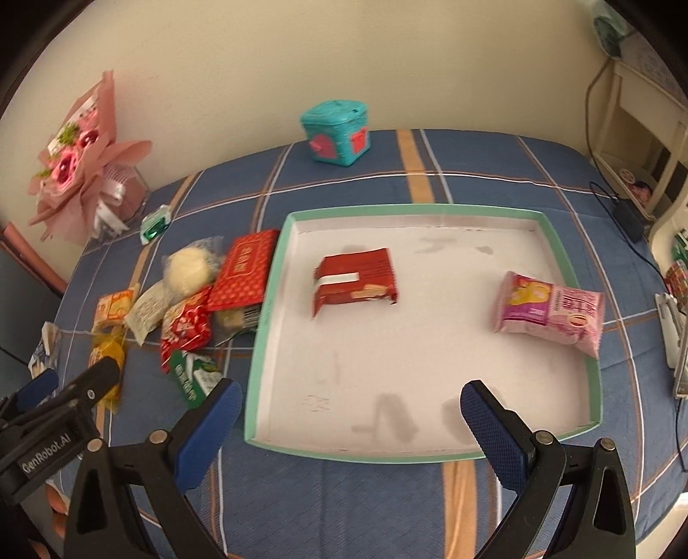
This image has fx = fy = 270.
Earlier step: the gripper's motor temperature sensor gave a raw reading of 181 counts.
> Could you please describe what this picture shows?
A gripper with blue pads reaches over a surface covered with a blue striped cloth, where assorted items lie around a shallow, light-coloured tray.
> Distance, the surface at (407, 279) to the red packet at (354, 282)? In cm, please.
About 5.6 cm.
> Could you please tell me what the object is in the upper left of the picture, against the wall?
It is a bouquet of flowers in pink wrapping.
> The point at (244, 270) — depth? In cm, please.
About 24.4 cm.
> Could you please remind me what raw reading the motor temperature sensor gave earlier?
181 counts
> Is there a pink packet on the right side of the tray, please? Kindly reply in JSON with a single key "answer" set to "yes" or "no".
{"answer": "yes"}
